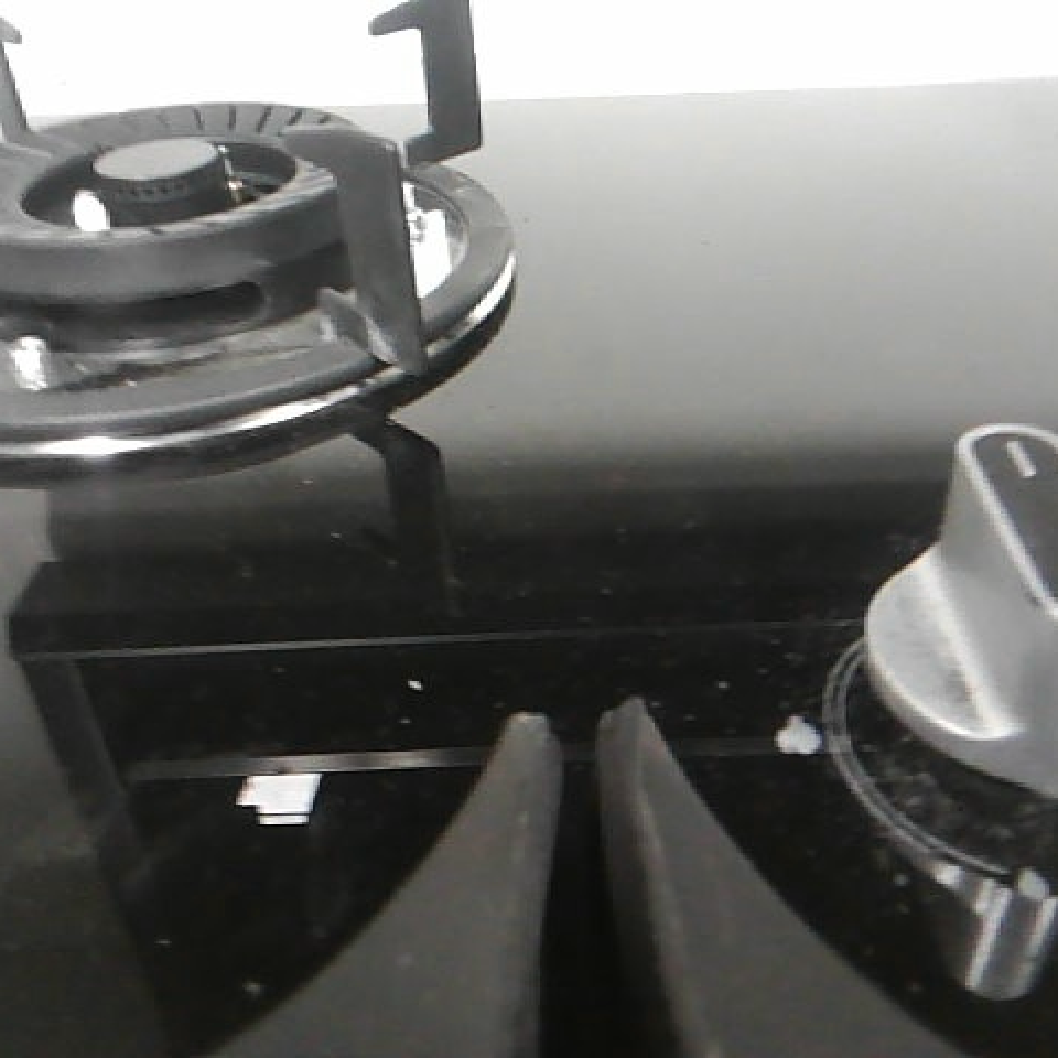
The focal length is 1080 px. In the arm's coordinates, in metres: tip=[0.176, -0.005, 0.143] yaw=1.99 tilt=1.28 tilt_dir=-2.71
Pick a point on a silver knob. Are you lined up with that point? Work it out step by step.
Silver knob: pixel (1034, 609)
Spot straight below the gripper: (579, 949)
Offset right in the picture: about 0.055 m
Offset up in the picture: about 0.022 m
Picture right, in the arm's axes = (cos(yaw), sin(yaw)) = (cos(1.99), sin(1.99)) = (-0.407, 0.913)
Picture up, in the arm's axes = (-sin(yaw), cos(yaw)) = (-0.913, -0.407)
Move = offset right * picture right + offset up * picture up = 0.055 * (-0.407, 0.913) + 0.022 * (-0.913, -0.407) = (-0.042, 0.041) m
Target = tip + move = (0.176, -0.005) + (-0.042, 0.041) = (0.134, 0.036) m
Length of the move = sqrt((-0.042)^2 + 0.041^2) = 0.059 m
Lined up (within 0.02 m)? 0.059 >= 0.02, so no
